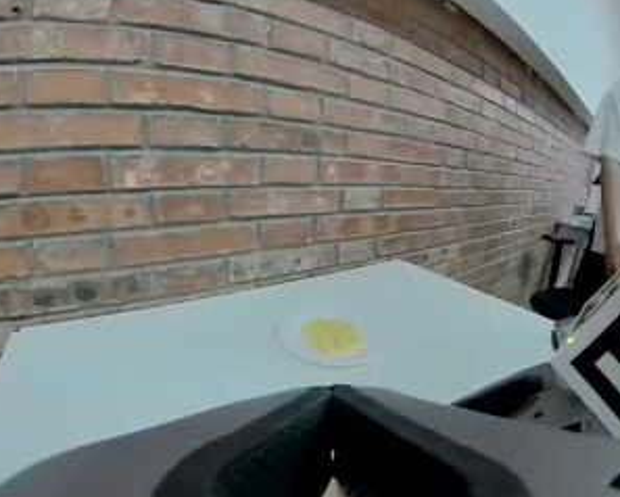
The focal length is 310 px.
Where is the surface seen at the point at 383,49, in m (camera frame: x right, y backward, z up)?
(0.149, -0.582, 0.420)

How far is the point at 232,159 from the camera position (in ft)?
1.60

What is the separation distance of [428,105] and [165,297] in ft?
2.34

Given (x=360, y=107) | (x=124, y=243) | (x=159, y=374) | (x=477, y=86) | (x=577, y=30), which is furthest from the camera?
(x=577, y=30)

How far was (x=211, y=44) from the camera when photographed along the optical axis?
415mm

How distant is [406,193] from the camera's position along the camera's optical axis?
0.74 meters

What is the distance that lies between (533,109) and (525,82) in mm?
153

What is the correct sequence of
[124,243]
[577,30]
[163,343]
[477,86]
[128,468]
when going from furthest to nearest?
[577,30] > [477,86] > [124,243] > [163,343] > [128,468]

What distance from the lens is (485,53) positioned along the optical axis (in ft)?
2.56

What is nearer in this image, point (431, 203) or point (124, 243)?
point (124, 243)

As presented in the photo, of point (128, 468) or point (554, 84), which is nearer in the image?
point (128, 468)

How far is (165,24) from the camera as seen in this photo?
1.217 ft

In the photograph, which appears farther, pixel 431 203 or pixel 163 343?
pixel 431 203

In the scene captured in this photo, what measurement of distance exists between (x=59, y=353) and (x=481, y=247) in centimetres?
119.0

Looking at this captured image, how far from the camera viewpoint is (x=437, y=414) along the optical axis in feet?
0.25

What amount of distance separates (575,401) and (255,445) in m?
0.17

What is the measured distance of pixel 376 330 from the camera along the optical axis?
45.8cm

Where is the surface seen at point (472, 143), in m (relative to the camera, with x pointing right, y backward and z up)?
(0.490, -0.853, 0.321)

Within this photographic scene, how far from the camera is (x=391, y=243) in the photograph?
2.481 ft

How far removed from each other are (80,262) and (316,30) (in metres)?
0.54

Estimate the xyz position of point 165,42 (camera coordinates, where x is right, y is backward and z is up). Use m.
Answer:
(-0.207, -0.380, 0.289)

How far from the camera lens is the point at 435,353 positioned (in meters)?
0.40

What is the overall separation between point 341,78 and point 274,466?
0.61 meters
